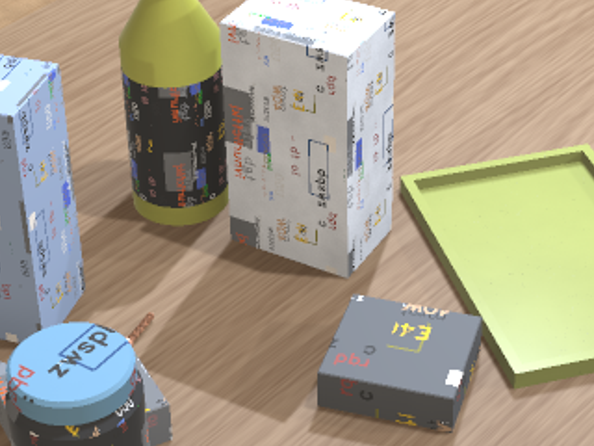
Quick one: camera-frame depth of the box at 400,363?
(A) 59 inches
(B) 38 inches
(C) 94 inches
B
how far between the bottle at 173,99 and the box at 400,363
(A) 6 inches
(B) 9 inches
B
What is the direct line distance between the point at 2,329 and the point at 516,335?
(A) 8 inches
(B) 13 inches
B
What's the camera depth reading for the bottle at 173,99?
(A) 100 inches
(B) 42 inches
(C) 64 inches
B
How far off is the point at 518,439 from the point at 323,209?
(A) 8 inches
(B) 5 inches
A
